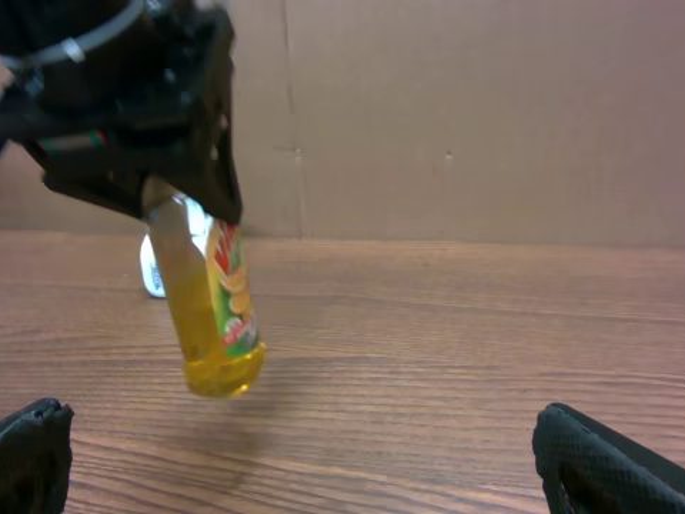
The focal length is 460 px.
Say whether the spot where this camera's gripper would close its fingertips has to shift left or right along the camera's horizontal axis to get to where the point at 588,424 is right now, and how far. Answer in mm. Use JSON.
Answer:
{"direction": "right", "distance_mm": 49}

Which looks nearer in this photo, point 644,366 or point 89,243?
point 644,366

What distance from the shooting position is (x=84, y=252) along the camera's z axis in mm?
639

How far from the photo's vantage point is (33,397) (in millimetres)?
370

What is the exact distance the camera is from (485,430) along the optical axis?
0.33m

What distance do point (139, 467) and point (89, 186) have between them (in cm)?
20.4

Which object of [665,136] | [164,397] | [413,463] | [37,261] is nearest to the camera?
[413,463]

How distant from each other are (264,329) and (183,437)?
0.468ft

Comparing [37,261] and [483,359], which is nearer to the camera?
[483,359]

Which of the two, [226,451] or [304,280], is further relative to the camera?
[304,280]

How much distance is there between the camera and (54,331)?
45.7 centimetres

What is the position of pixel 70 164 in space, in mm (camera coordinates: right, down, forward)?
(-113, -38, 184)

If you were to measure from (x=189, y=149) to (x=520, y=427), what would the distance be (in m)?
0.29

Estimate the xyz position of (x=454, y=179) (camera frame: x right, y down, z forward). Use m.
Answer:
(0.140, -0.098, 0.591)

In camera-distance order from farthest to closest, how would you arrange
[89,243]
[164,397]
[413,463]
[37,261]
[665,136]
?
1. [89,243]
2. [37,261]
3. [665,136]
4. [164,397]
5. [413,463]

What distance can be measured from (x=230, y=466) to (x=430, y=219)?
1.348 feet

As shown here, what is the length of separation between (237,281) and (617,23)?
0.49 metres

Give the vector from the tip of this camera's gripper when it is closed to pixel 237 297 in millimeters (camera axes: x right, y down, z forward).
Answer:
(-54, -11, 166)

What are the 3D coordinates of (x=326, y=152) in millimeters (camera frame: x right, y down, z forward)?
(-22, -136, 600)

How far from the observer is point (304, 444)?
0.32m

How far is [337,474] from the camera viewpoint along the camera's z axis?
0.984 ft

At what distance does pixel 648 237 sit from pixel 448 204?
24.2 cm

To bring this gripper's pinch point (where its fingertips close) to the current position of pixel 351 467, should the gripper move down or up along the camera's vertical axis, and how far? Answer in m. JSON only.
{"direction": "down", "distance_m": 0.104}

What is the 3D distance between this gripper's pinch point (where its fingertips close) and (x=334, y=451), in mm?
243

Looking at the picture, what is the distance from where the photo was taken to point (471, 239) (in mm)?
620

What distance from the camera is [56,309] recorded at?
0.50 metres

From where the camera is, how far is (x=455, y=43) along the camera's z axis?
0.53 m
